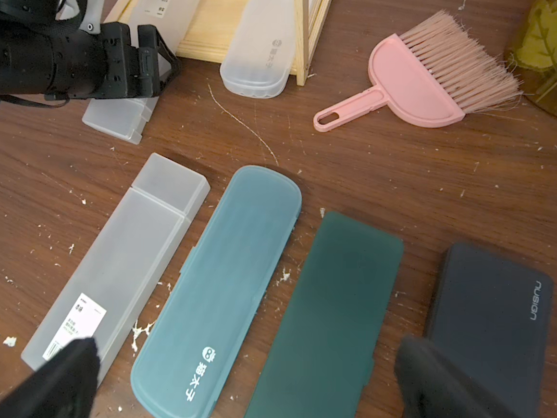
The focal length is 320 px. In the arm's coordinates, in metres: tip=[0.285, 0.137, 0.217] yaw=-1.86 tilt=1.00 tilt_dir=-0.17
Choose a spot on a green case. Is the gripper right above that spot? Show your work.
Green case: pixel (317, 370)
Where the gripper would land: (280, 369)
Offset right in the picture ≈ 0.028 m
Offset up in the picture ≈ -0.001 m
Picture right, in the arm's axes = (cos(yaw), sin(yaw)) = (cos(-1.86), sin(-1.86)) = (-0.285, -0.958)
Picture up, in the arm's axes = (-sin(yaw), cos(yaw)) = (0.958, -0.285)
Move = offset right × picture right + offset up × picture up = 0.028 × (-0.285, -0.958) + (-0.001) × (0.958, -0.285) = (-0.009, -0.027) m
Goal = tip + move = (0.285, 0.137) + (-0.009, -0.027) = (0.276, 0.110) m
Length of the move = √((-0.009)² + (-0.027)²) = 0.028 m
Lined up (within 0.02 m)? 0.028 ≥ 0.02, so no
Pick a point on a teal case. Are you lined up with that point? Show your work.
Teal case: pixel (186, 358)
Where the gripper would land: (280, 369)
Offset right in the picture ≈ -0.078 m
Offset up in the picture ≈ 0.007 m
Picture right, in the arm's axes = (cos(yaw), sin(yaw)) = (cos(-1.86), sin(-1.86)) = (-0.285, -0.958)
Picture up, in the arm's axes = (-sin(yaw), cos(yaw)) = (0.958, -0.285)
Move = offset right × picture right + offset up × picture up = -0.078 × (-0.285, -0.958) + 0.007 × (0.958, -0.285) = (0.029, 0.073) m
Goal = tip + move = (0.285, 0.137) + (0.029, 0.073) = (0.314, 0.210) m
Length of the move = √(0.029² + 0.073²) = 0.079 m
Lined up (within 0.02 m)? 0.079 ≥ 0.02, so no
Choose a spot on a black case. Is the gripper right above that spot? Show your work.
Black case: pixel (487, 325)
Where the gripper would land: (280, 369)
Offset right in the picture ≈ 0.152 m
Offset up in the picture ≈ 0.026 m
Picture right, in the arm's axes = (cos(yaw), sin(yaw)) = (cos(-1.86), sin(-1.86)) = (-0.285, -0.958)
Picture up, in the arm's axes = (-sin(yaw), cos(yaw)) = (0.958, -0.285)
Move = offset right × picture right + offset up × picture up = 0.152 × (-0.285, -0.958) + 0.026 × (0.958, -0.285) = (-0.018, -0.153) m
Goal = tip + move = (0.285, 0.137) + (-0.018, -0.153) = (0.267, -0.016) m
Length of the move = √((-0.018)² + (-0.153)²) = 0.154 m
Lined up (within 0.02 m)? 0.154 ≥ 0.02, so no
